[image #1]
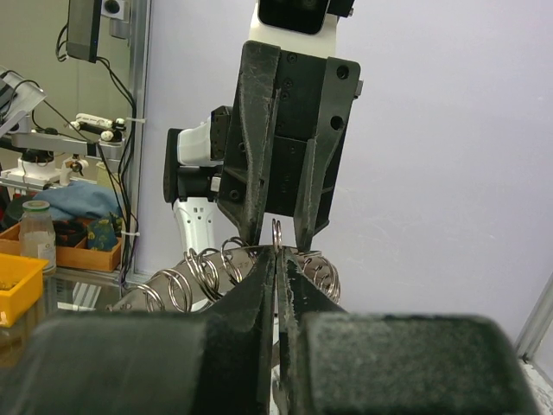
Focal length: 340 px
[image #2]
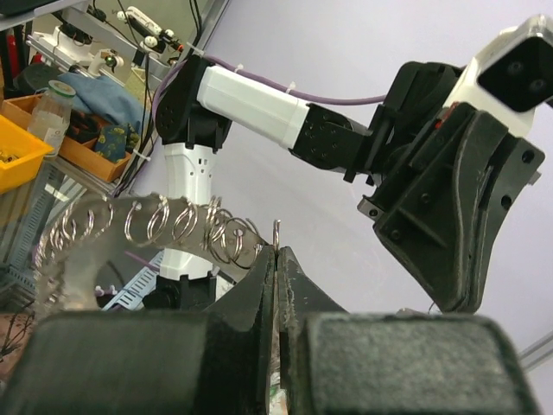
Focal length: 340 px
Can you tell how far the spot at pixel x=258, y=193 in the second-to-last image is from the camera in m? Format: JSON {"estimate_m": 0.160}
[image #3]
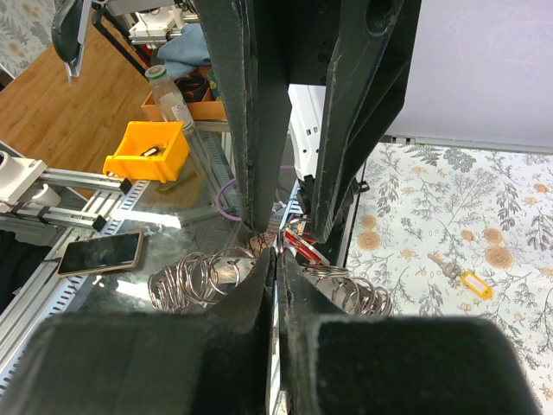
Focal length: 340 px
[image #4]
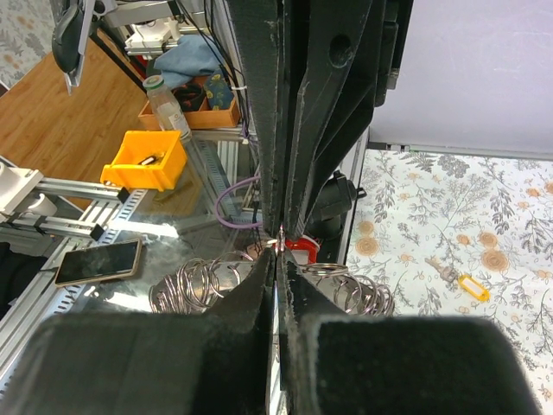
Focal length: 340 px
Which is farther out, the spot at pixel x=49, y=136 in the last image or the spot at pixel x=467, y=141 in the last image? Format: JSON {"estimate": "spot at pixel x=49, y=136 in the last image"}
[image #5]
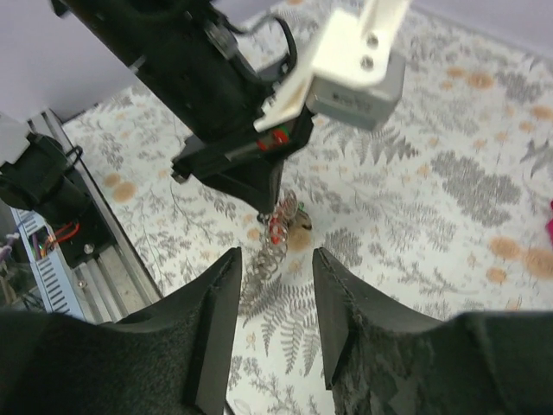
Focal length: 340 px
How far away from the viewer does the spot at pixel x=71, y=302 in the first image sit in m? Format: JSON {"estimate_m": 0.700}
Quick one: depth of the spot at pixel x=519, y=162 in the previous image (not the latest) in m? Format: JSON {"estimate_m": 0.657}
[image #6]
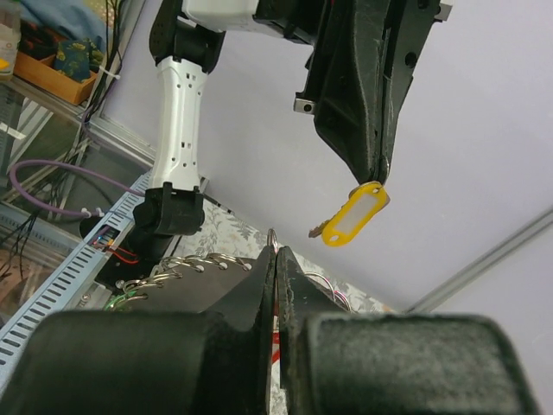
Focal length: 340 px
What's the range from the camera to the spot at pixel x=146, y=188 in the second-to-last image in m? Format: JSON {"estimate_m": 0.535}
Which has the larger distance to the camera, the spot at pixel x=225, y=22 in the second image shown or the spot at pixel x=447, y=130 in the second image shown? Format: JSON {"estimate": "spot at pixel x=225, y=22 in the second image shown"}
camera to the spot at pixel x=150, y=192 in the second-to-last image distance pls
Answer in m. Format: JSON {"estimate_m": 0.529}
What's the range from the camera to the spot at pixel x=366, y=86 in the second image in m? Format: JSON {"estimate_m": 0.658}
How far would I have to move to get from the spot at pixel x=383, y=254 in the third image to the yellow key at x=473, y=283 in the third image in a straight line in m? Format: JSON {"estimate_m": 0.140}
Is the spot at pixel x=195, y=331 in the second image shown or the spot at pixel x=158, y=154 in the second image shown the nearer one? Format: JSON {"estimate": "spot at pixel x=195, y=331 in the second image shown"}
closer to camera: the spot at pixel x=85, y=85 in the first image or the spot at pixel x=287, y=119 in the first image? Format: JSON {"estimate": "spot at pixel x=287, y=119 in the first image"}
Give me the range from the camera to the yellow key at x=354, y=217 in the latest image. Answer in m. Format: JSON {"estimate_m": 0.193}
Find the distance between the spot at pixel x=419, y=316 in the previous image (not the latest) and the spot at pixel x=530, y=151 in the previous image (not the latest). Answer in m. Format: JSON {"estimate_m": 0.515}
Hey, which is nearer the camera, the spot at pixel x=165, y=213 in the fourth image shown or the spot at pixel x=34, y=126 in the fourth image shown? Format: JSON {"estimate": "spot at pixel x=165, y=213 in the fourth image shown"}
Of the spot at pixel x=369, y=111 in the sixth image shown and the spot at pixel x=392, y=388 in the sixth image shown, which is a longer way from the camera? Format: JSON {"estimate": "spot at pixel x=369, y=111 in the sixth image shown"}
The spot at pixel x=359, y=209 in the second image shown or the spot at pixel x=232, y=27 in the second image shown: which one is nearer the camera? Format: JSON {"estimate": "spot at pixel x=359, y=209 in the second image shown"}
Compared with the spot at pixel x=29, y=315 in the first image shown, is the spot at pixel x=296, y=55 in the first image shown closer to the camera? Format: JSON {"estimate": true}
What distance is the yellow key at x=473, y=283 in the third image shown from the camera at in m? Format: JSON {"estimate_m": 0.511}
